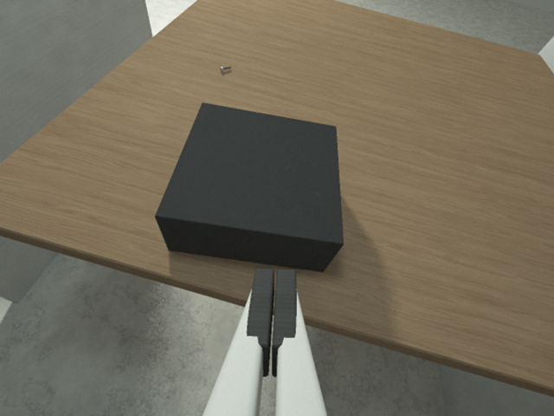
* **viewer distance to pixel (200,267):** 31.2 cm
* **viewer distance to the box located at (255,191):** 29.2 cm
* **dist the box located at (255,191) to pixel (472,180):** 39.6 cm
* **estimated depth of pixel (183,384):** 77.9 cm
* **farther one between pixel (225,185) and pixel (360,159):** pixel (360,159)
* **pixel (487,166)/pixel (143,184) farther from lens:** pixel (487,166)
